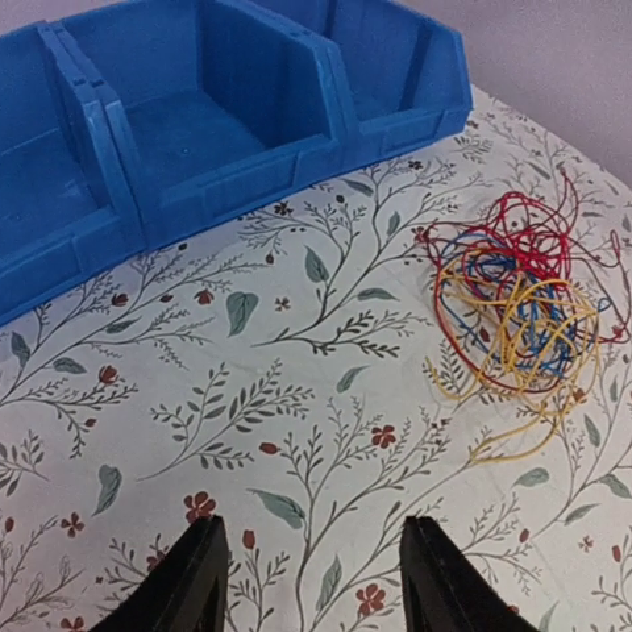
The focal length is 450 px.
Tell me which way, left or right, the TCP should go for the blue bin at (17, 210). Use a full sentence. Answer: The lateral correction needed for the blue bin at (17, 210) is to the left.
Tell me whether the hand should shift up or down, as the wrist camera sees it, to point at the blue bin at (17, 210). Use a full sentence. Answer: Seen from the hand camera, aiming at the blue bin at (17, 210) calls for a shift up.
